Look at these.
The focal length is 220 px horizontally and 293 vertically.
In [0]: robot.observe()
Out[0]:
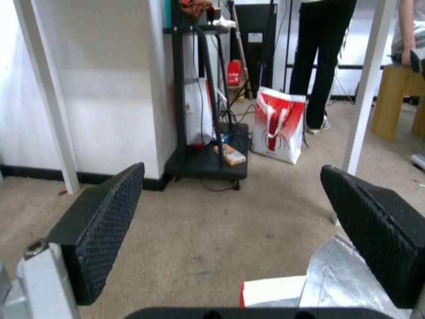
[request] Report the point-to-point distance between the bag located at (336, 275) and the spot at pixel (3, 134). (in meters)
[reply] 1.487 m.
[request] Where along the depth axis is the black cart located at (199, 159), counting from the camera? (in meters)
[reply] 1.128 m.
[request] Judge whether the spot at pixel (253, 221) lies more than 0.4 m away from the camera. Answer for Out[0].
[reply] Yes.
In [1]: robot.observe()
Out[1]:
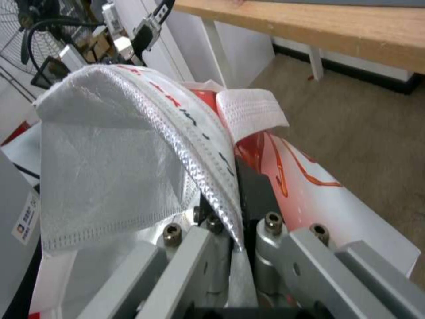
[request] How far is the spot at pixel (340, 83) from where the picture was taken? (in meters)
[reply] 1.159 m.
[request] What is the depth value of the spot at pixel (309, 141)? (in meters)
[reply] 1.086 m.
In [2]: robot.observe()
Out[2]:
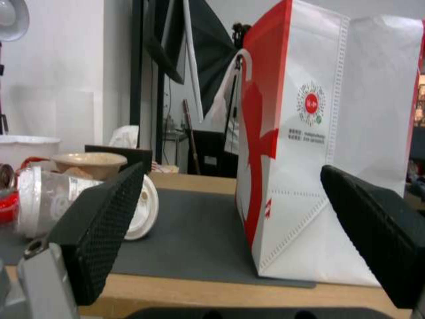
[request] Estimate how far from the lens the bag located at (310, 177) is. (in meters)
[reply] 0.271 m.
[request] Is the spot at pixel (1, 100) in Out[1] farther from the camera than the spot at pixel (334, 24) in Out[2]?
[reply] Yes.
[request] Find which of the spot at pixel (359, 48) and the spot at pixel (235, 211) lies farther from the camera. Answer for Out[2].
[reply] The spot at pixel (235, 211).
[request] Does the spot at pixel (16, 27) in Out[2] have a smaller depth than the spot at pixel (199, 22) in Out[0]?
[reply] Yes.
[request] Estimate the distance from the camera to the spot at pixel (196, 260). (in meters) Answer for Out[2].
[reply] 0.310 m.
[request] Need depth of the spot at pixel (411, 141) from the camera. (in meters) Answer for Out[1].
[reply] 0.832 m.
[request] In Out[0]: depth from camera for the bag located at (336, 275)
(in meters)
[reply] 0.342 m.
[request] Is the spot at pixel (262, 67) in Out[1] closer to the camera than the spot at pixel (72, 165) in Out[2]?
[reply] No.
